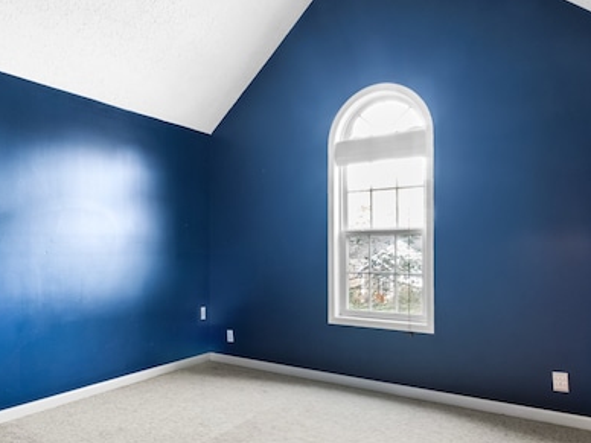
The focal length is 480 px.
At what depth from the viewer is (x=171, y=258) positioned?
429 cm

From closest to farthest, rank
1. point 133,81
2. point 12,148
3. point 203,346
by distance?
point 12,148
point 133,81
point 203,346

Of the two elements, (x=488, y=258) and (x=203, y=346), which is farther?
(x=203, y=346)

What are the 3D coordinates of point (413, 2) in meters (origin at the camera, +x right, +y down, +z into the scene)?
(0.86, -1.61, 3.71)

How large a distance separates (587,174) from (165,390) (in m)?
3.29

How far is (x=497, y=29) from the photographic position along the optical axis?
339 cm

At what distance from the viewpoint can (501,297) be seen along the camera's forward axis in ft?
10.8

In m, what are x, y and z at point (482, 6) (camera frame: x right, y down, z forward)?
(1.26, -1.45, 3.45)

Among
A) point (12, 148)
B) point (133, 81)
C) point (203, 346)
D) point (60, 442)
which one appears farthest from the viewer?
point (203, 346)

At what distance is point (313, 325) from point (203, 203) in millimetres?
1628

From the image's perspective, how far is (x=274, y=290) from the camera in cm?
431

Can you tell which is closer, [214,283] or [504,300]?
[504,300]

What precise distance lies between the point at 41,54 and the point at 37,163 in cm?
73

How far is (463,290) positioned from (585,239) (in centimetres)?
80

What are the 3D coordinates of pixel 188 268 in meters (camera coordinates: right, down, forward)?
(-1.03, 0.45, 4.47)

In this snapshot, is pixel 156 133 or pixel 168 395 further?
pixel 156 133

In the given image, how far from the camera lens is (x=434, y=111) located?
3607 mm

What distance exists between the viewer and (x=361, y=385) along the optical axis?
3.81 metres

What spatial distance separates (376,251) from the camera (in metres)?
3.94

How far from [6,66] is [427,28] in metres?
2.93

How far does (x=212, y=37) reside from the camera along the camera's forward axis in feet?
12.7

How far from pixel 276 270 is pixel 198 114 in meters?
1.63

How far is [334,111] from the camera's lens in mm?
4050
